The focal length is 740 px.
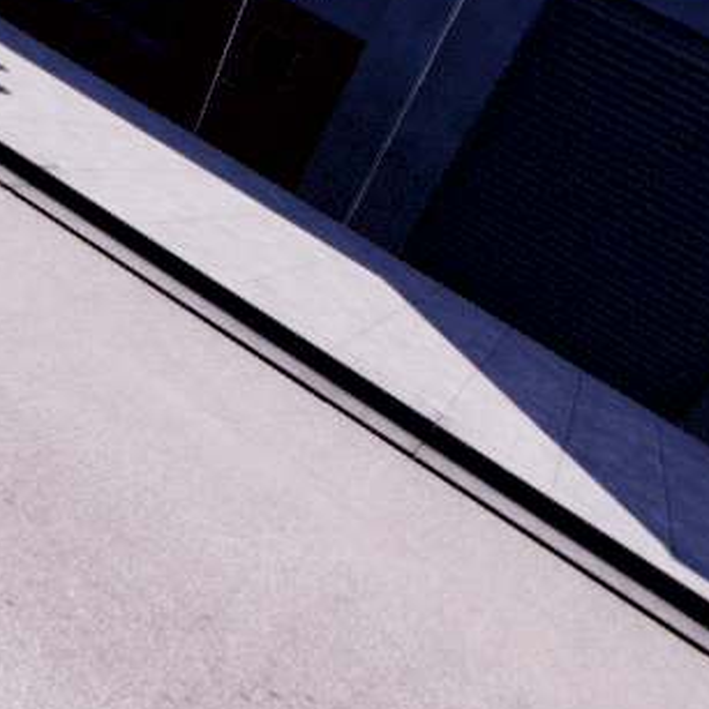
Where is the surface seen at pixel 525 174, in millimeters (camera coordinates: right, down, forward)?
(2508, -2639, 12165)

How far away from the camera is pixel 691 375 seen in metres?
12.0

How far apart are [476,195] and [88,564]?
9.93m

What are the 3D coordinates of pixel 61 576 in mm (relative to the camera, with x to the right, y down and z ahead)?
(-1540, 1168, 3599)

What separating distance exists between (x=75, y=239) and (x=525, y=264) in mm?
7395

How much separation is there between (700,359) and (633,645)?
22.8ft

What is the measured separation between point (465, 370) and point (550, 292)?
3904 mm

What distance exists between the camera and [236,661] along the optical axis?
3.71 metres

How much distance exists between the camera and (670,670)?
5.93 metres

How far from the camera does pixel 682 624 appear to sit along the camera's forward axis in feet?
21.5

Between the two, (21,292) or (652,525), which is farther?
(652,525)

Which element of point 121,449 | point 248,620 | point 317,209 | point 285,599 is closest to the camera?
point 248,620

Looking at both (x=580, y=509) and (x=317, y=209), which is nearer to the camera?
(x=580, y=509)

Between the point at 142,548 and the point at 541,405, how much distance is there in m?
6.33

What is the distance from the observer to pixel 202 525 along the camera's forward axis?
14.9ft

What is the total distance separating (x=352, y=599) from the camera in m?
4.67

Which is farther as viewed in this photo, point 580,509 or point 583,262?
point 583,262

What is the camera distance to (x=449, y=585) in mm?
5388

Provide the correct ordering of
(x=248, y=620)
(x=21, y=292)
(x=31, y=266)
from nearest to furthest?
1. (x=248, y=620)
2. (x=21, y=292)
3. (x=31, y=266)

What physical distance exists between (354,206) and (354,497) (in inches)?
300

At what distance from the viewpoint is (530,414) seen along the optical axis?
348 inches

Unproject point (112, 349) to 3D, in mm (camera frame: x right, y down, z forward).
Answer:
(-2002, -18, 5900)

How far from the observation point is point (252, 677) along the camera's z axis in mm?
3676
